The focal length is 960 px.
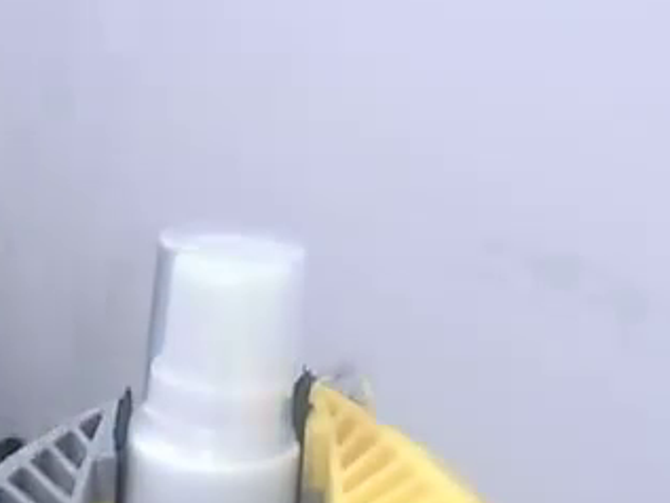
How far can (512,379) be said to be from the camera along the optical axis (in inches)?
37.24

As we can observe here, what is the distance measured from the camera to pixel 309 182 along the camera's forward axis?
47.89 inches

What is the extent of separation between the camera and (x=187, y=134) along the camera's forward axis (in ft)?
4.789

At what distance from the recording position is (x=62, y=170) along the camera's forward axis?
1.824 m

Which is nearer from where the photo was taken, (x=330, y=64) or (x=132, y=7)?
(x=330, y=64)

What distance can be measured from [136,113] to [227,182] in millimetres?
320

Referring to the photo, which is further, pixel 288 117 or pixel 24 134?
pixel 24 134

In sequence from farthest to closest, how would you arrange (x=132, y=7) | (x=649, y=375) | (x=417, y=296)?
(x=132, y=7) > (x=417, y=296) > (x=649, y=375)

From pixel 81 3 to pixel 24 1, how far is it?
14.0 centimetres

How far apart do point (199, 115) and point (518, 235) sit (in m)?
0.645

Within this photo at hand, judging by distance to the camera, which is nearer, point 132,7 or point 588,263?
point 588,263

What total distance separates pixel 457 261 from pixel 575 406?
0.201 meters

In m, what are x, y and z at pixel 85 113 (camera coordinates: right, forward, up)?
(-0.462, 1.748, 0.257)

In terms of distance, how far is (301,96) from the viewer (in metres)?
1.237

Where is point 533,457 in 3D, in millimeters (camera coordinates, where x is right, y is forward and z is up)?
(183, 918, -191)

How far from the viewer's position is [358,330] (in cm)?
112.8

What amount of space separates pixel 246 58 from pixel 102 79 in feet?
1.501

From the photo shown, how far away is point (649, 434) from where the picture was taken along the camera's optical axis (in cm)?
82.9

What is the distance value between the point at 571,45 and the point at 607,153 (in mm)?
111

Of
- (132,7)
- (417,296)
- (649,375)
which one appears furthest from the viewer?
(132,7)

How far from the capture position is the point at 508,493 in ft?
3.084

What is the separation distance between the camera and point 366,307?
112.0cm

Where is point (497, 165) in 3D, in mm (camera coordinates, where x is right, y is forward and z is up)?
(161, 977, 85)
